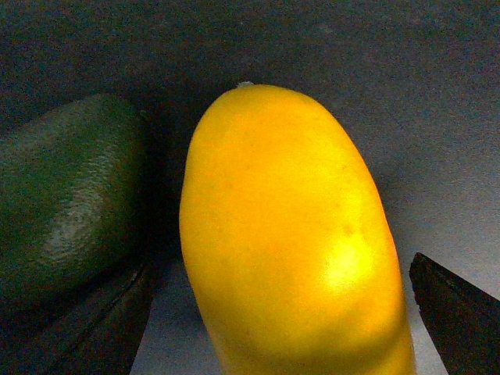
**Question:** Seen in this image, does the dark green fruit located at (66,195) lie left or right of the gripper?
**Answer:** Left

**Question:** Which way, left or right, should the dark green fruit located at (66,195) be dragged across the image to reach the mango?
**Answer:** Right

